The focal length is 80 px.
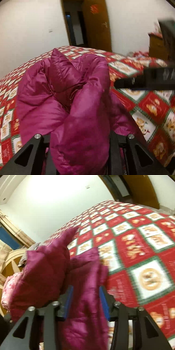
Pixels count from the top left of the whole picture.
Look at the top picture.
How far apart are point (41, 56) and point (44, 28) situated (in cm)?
126.4

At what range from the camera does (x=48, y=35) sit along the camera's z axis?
158.0 cm

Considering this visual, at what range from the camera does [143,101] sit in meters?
0.196

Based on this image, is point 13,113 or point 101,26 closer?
point 13,113

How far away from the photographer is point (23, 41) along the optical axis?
49.41 inches

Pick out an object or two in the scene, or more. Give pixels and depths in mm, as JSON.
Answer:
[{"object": "bed", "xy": [150, 108], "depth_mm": 173}]

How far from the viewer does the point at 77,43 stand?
10.752ft

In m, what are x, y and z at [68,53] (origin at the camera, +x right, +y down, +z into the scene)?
(-0.164, -0.294, 0.675)

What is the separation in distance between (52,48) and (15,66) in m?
1.006

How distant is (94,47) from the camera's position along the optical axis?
2544mm

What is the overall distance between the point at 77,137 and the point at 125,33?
2.094 metres

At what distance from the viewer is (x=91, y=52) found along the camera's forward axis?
23.47 inches

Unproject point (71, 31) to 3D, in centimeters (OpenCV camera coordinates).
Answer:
(-63.6, -231.8, 286.0)

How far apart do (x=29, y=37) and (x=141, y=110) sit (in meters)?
2.200

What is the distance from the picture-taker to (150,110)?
0.167 metres

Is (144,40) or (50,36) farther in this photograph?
(50,36)

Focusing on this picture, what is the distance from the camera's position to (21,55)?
1380 millimetres

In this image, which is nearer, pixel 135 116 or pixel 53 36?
pixel 135 116
